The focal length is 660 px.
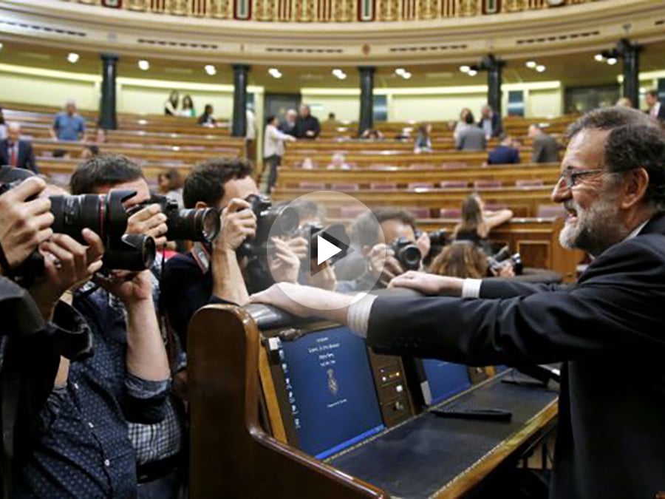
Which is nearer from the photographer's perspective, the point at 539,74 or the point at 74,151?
the point at 74,151

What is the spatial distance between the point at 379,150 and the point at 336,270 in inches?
335

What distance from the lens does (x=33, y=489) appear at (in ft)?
3.90

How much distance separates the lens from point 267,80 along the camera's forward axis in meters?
14.4

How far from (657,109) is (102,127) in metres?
8.86

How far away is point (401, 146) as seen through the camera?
10.6m

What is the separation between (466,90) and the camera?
1519 centimetres

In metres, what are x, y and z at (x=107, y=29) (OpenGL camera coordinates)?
(-3.96, 3.87, -11.64)

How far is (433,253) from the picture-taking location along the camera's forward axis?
4246mm

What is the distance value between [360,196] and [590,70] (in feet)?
27.1

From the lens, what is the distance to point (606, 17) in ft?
34.8

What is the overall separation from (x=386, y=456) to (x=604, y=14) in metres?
10.9

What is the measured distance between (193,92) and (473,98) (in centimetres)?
650

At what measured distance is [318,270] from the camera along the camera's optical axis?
1.74 m

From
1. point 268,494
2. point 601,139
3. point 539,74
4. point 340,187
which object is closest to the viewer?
point 268,494

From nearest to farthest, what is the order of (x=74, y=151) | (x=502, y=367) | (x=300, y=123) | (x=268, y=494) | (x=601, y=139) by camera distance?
1. (x=268, y=494)
2. (x=601, y=139)
3. (x=502, y=367)
4. (x=74, y=151)
5. (x=300, y=123)

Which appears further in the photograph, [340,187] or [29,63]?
[29,63]

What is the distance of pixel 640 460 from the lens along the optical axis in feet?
4.22

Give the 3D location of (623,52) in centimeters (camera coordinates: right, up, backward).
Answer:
(463, 314, -1062)

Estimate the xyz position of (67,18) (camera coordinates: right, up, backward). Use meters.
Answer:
(-4.51, 3.93, -11.24)

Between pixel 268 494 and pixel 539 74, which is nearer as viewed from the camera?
pixel 268 494

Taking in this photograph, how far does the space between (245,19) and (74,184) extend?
11324 mm

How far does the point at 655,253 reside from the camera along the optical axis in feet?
4.15
